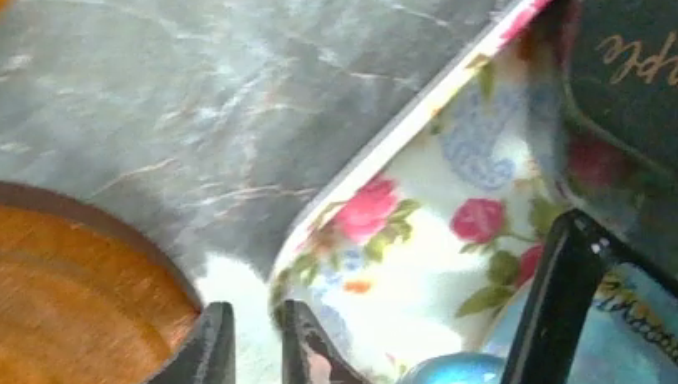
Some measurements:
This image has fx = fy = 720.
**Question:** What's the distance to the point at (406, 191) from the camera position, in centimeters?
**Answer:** 16.4 cm.

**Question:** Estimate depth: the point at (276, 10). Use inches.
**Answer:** 5.4 in.

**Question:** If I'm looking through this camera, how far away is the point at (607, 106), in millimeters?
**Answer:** About 119 mm from the camera.

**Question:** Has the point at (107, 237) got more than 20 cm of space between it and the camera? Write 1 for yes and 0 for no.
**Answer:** 0

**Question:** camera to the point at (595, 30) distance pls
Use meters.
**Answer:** 0.125 m, roughly.

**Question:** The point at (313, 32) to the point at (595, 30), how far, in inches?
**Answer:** Estimated: 2.0 in.

